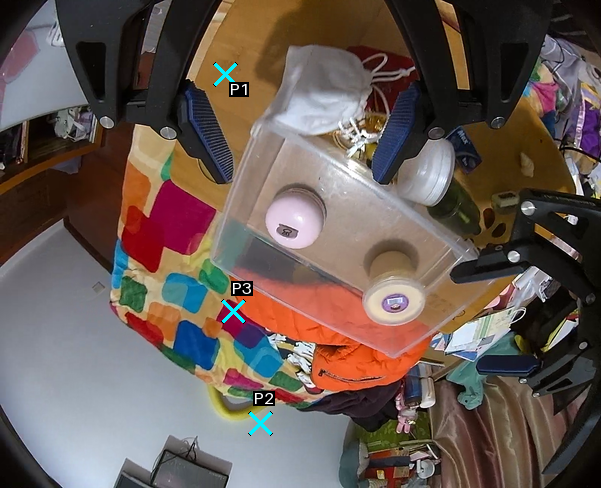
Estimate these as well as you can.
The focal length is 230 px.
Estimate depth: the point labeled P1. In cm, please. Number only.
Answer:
20.2
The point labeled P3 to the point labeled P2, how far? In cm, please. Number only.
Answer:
118.3
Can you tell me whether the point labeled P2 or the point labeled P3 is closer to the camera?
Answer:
point labeled P3
